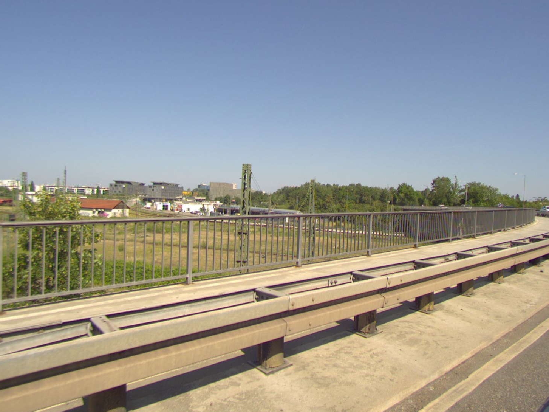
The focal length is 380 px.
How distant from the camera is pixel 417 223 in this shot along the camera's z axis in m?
10.4

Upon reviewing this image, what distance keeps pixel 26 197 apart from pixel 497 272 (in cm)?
1816

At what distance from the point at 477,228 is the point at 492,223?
207cm

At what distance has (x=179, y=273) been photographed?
40109mm

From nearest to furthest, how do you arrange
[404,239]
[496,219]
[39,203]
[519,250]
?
[519,250]
[404,239]
[496,219]
[39,203]

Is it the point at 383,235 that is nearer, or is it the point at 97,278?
the point at 383,235

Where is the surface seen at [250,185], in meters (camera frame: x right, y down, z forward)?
(-1.26, -1.03, 19.60)

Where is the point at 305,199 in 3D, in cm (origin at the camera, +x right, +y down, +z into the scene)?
(277, -60, 3317)

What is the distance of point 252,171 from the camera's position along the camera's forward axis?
789 inches

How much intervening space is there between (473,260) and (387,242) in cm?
433

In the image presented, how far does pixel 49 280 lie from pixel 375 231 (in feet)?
53.7

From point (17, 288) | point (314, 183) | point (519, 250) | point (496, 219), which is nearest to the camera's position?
point (519, 250)

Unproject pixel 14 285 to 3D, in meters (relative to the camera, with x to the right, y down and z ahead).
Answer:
(-12.07, 3.55, 17.20)

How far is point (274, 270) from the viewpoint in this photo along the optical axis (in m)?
48.1

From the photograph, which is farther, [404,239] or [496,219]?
[496,219]

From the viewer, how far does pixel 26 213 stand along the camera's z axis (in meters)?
17.0

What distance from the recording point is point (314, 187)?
35979mm

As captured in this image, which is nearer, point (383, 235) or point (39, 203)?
point (383, 235)

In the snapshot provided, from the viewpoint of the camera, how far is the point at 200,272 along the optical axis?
133 feet

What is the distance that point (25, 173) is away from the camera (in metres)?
52.5

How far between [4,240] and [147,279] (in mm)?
36038

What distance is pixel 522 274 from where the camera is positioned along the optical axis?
7220mm

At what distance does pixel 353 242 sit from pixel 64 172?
151ft
